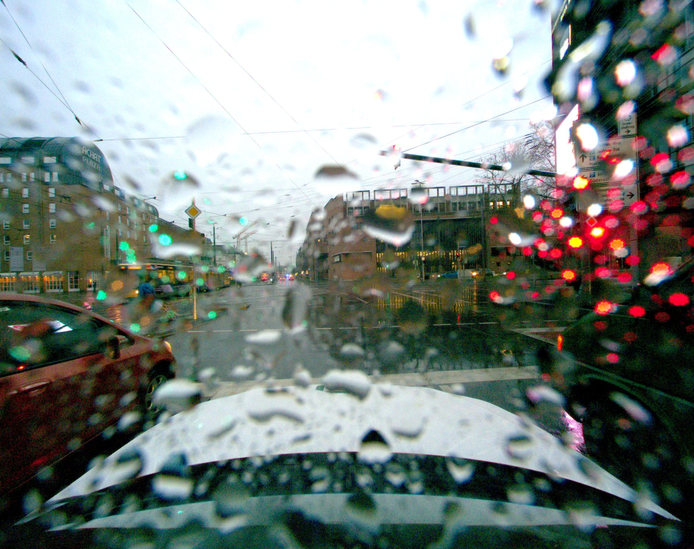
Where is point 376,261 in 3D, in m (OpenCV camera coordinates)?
(6.43, -2.87, 66.93)

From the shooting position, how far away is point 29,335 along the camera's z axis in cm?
203

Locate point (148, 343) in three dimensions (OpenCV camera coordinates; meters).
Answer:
(-2.06, 0.70, 2.99)

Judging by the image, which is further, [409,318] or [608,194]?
[409,318]

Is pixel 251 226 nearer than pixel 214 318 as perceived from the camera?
No

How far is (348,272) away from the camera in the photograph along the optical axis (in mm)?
67242

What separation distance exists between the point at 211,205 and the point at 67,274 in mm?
60722

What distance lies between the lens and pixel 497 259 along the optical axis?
6592cm

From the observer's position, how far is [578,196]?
12.8 meters

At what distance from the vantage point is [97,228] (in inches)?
2190

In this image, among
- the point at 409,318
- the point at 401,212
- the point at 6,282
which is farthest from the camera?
the point at 401,212

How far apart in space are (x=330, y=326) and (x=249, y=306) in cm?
753

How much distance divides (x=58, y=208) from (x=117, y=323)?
70.3 metres

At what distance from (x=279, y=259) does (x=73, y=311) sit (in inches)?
2222

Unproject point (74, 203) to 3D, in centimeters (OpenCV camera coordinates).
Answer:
(-4889, -1245, 5095)

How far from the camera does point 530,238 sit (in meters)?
14.0

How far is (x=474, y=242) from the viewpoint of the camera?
64.5 meters

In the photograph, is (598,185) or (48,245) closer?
(598,185)

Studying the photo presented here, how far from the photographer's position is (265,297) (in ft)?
186

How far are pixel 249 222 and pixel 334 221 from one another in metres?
63.5

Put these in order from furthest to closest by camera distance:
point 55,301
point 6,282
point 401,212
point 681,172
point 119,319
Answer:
point 401,212 → point 681,172 → point 119,319 → point 55,301 → point 6,282

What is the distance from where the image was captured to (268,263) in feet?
187

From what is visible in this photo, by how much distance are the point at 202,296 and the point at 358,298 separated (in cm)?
5696
